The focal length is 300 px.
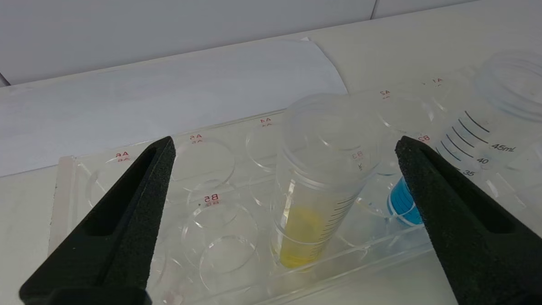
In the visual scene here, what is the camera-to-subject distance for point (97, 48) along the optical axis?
0.282 m

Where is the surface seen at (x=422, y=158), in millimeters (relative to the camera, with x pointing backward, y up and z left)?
(-105, -2, -54)

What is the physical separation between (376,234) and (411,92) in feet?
0.524

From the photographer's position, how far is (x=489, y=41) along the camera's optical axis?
1.140 ft

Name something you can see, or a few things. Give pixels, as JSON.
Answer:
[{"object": "clear tube rack", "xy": [88, 175]}]

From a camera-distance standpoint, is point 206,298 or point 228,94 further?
point 228,94

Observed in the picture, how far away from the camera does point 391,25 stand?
1.176ft

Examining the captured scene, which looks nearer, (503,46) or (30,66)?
(30,66)

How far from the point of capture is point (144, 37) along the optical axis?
29.1 cm

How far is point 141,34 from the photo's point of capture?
0.287 m

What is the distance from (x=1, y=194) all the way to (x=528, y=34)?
552 mm

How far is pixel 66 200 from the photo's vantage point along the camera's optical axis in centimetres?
20.6

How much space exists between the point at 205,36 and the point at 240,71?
60 millimetres

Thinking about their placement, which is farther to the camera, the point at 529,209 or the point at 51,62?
the point at 51,62

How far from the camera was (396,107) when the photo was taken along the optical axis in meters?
0.274

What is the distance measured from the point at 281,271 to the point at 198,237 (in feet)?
0.190

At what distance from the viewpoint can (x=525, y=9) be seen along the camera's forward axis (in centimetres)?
39.5

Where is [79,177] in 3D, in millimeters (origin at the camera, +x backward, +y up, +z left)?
(-217, -19, 145)
